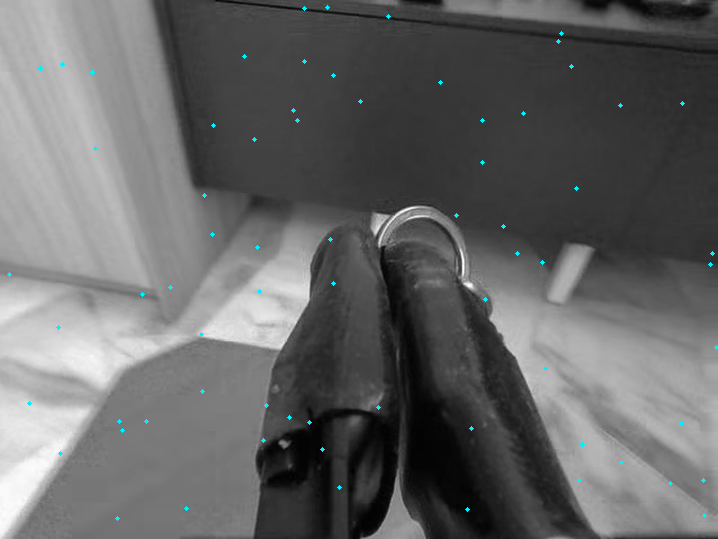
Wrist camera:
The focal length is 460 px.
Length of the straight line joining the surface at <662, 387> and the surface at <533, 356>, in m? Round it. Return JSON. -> {"estimate_m": 0.24}
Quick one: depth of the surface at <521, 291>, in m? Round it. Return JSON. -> {"estimate_m": 1.03}
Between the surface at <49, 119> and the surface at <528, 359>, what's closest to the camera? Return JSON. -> {"estimate": "surface at <49, 119>"}
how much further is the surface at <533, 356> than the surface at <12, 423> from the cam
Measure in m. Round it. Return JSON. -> {"estimate_m": 0.16}
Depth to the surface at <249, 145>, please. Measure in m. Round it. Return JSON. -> {"estimate_m": 0.80}
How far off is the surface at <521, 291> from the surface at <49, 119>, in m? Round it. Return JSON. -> {"estimate_m": 0.94}
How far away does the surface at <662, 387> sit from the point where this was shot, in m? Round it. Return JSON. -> {"estimate_m": 0.84}
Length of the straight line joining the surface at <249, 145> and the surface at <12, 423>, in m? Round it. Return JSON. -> {"estimate_m": 0.60}
